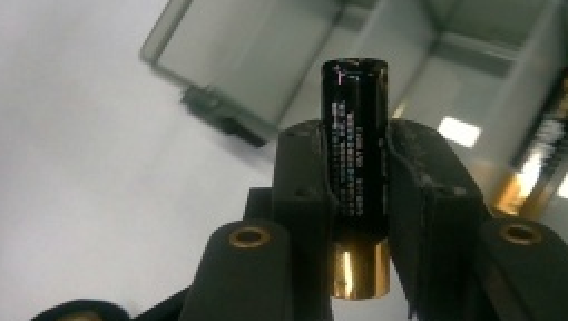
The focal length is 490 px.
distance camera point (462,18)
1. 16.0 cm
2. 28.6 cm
1.
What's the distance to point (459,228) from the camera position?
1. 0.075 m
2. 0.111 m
1.
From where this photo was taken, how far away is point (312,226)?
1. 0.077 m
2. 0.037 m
1.
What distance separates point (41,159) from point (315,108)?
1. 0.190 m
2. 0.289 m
1.
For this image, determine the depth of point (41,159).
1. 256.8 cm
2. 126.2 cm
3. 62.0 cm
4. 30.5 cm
4.
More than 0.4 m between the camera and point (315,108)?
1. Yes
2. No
2.
